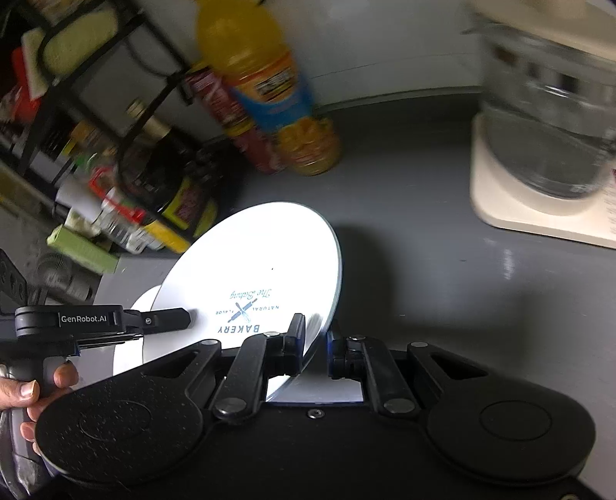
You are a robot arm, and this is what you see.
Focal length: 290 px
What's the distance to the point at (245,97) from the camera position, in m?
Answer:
Roughly 0.265m from the viewpoint.
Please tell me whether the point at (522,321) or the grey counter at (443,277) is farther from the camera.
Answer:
the grey counter at (443,277)
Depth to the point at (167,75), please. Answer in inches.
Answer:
Maybe 12.2in.
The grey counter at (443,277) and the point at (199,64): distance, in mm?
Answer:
About 357mm, straight-line.
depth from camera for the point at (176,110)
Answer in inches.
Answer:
Somewhere near 13.6in.
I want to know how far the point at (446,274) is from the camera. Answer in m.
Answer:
0.245m, roughly.
